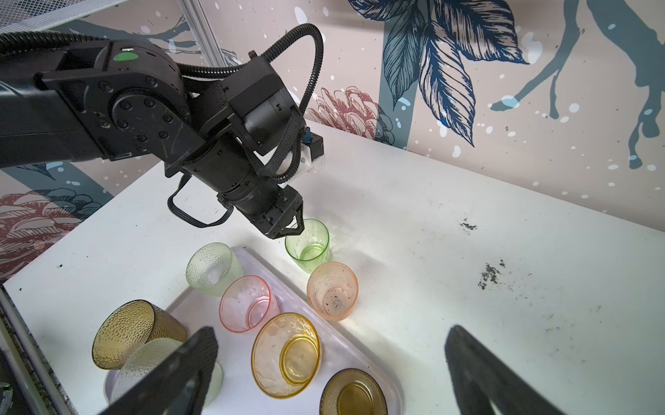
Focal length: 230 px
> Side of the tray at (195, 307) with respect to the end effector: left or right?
Left
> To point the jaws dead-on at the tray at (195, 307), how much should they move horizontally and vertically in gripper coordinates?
0.237 m to the left, then 0.250 m down
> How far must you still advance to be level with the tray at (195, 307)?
About 0.231 m
